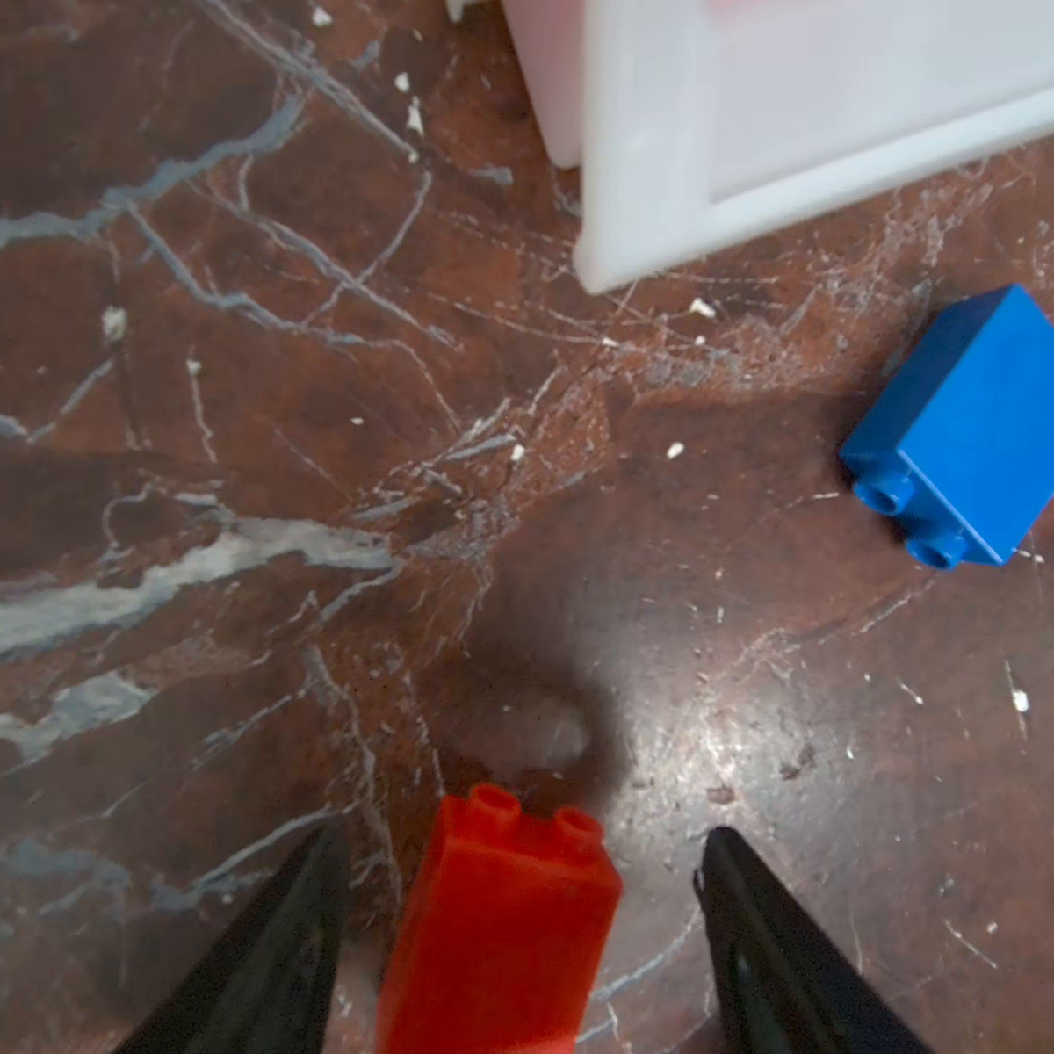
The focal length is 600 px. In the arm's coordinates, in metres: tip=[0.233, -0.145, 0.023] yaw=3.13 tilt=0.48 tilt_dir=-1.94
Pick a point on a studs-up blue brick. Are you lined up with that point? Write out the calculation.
Studs-up blue brick: pixel (975, 433)
Spot straight below the gripper: (516, 855)
Gap right in the image ~ 0.084 m
Gap up in the image ~ 0.066 m
Image right, in the arm's axes = (cos(yaw), sin(yaw)) = (cos(3.13), sin(3.13)) = (-1.000, 0.012)
Image up, in the arm's axes = (-sin(yaw), cos(yaw)) = (-0.012, -1.000)
Move = gap right * image right + gap up * image up = 0.084 * (-1.000, 0.012) + 0.066 * (-0.012, -1.000) = (-0.085, -0.065) m
Goal = tip + move = (0.233, -0.145) + (-0.085, -0.065) = (0.148, -0.210) m
Length of the move = sqrt((-0.085)**2 + (-0.065)**2) = 0.107 m
Lined up (within 0.02 m)? 0.107 >= 0.02, so no
